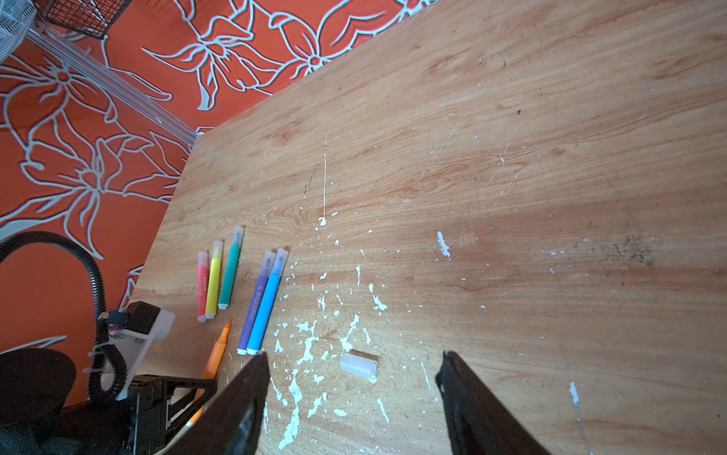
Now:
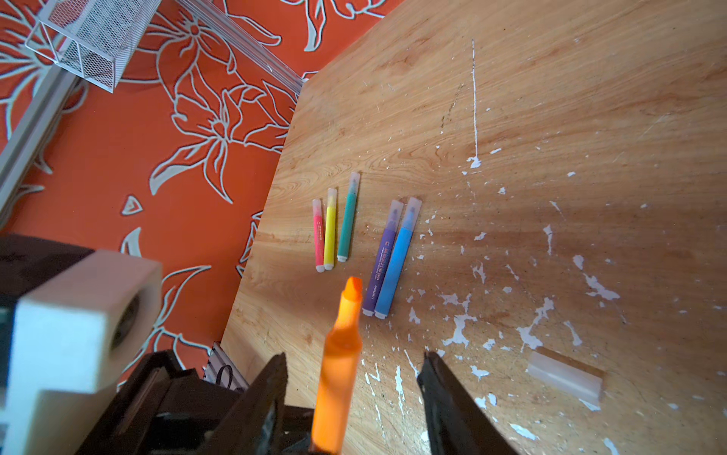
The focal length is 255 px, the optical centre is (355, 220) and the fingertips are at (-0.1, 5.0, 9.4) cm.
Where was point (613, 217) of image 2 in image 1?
[386, 258]
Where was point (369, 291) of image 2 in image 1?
[243, 332]
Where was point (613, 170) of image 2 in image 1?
[387, 229]
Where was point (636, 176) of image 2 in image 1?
[396, 233]
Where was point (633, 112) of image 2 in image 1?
[396, 195]
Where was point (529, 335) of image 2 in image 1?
[346, 343]
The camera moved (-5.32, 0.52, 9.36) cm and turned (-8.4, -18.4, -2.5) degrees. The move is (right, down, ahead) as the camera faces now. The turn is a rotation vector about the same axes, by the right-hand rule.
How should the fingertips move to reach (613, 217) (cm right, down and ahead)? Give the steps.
Match in image 1: (386, 258)
Lens distortion: small
Without the rotation = (386, 258) rotated by (8.4, 18.4, 2.5) degrees = (474, 225)
Shift in x = 474 - 613 = -139 px
Pixels from centre = 474 - 355 = 119 px
Depth = (focal length × move right - pixels from centre × move ahead) / shift = (255 × (-5.32) - 119 × 9.36) / (-139) = (-1356.6 - 1113.84) / (-139) = -2470.44 / (-139) = 17.8 cm
Right of the camera = (x - centre x) × depth / focal length = (613 - 355) × 17.8 / 255 = 18.0 cm
Down from the camera = (y - centre y) × depth / focal length = (217 - 220) × 17.8 / 255 = -0.2 cm
From the fingertips = (right, down, depth) - fingertips = (18.0, -0.2, 17.8) - (-0.1, 5.0, 9.4) = (18.1, -5.2, 8.4) cm
Between the fingers? no
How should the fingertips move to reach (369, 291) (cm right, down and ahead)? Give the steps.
Match in image 1: (243, 332)
Lens distortion: small
Without the rotation = (243, 332) rotated by (8.4, 18.4, 2.5) degrees = (331, 280)
Shift in x = 331 - 369 = -38 px
Pixels from centre = 331 - 355 = -24 px
Depth = (focal length × move right - pixels from centre × move ahead) / shift = (255 × (-5.32) - (-24) × 9.36) / (-38) = (-1356.6 - (-224.64)) / (-38) = -1131.96 / (-38) = 29.8 cm
Right of the camera ≈ 1.7 cm
Down from the camera ≈ 7.8 cm
From the fingertips = (right, down, depth) - fingertips = (1.7, 7.8, 29.8) - (-0.1, 5.0, 9.4) = (1.8, 2.8, 20.4) cm
Between the fingers? no
